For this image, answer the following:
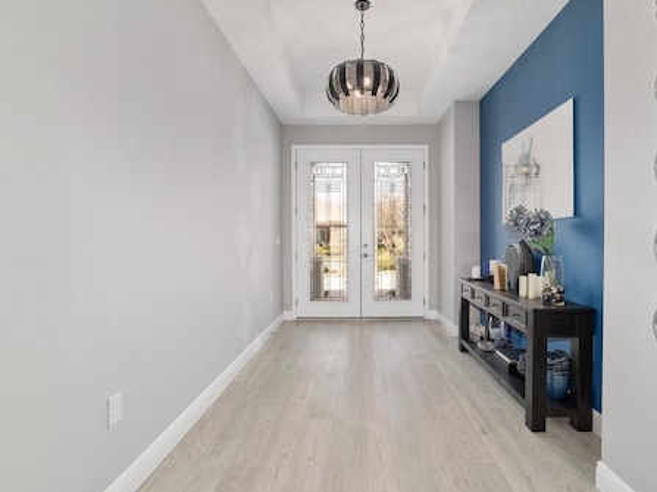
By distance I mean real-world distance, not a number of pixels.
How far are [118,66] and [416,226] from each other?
4.45m

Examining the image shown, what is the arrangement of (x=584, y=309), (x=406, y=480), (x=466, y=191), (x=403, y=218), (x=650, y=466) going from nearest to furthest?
(x=650, y=466) → (x=406, y=480) → (x=584, y=309) → (x=466, y=191) → (x=403, y=218)

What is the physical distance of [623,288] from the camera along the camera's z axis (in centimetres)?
175

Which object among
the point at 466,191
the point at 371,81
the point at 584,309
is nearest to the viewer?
the point at 584,309

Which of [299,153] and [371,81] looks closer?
[371,81]

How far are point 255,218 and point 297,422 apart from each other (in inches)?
88.7

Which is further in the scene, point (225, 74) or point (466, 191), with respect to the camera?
point (466, 191)

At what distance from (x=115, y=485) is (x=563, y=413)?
7.37 feet

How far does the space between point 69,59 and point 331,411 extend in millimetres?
2265

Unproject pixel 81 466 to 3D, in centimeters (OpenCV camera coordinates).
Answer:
(-86, 77, 172)

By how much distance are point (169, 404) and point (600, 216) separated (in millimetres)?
2550

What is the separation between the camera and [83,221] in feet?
5.66

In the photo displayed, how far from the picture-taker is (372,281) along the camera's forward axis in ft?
19.8

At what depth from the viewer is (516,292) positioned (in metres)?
3.27

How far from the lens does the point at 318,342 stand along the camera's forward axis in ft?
15.7

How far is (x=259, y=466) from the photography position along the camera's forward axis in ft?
7.33

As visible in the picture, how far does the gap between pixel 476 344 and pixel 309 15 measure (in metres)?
3.10

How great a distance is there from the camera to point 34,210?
1.48m

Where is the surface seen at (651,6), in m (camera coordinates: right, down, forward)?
(1.15, -0.85, 1.55)

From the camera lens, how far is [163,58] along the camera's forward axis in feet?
7.87

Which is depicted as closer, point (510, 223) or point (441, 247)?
point (510, 223)

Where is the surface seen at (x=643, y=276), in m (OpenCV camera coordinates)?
(1.17, 0.11, 1.64)

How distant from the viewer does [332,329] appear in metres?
5.45
